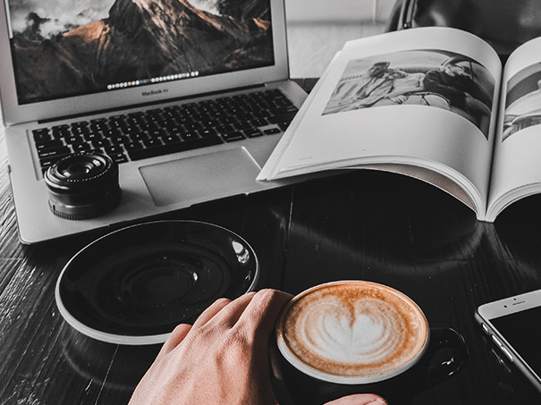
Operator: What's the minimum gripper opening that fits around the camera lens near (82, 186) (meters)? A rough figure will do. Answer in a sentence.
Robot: The width of the camera lens near (82, 186) is 0.06 m.
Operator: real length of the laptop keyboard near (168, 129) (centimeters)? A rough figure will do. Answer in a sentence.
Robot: Taking its longest dimension, the laptop keyboard near (168, 129) measures about 25 cm.
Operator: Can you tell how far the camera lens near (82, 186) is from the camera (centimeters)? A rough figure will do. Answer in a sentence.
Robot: The z-distance from the camera to the camera lens near (82, 186) is 66 cm.
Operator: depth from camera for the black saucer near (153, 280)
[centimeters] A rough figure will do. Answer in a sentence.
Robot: In camera coordinates, the black saucer near (153, 280) has a depth of 61 cm.
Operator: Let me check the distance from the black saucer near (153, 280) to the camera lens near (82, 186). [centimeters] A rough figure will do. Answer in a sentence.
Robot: The 3D distance between the black saucer near (153, 280) and the camera lens near (82, 186) comes to 11 cm.
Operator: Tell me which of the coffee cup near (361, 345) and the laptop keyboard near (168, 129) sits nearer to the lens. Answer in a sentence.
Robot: Between the coffee cup near (361, 345) and the laptop keyboard near (168, 129), the lens is nearest to the coffee cup.
